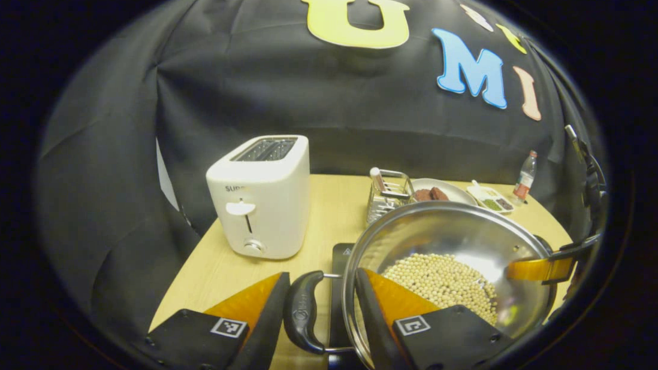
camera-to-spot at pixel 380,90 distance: 498 millimetres
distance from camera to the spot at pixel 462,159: 594 millimetres
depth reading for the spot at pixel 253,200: 239 millimetres
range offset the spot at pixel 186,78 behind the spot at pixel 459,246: 176 millimetres
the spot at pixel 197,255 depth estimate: 290 millimetres
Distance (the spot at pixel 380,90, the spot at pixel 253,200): 505 millimetres
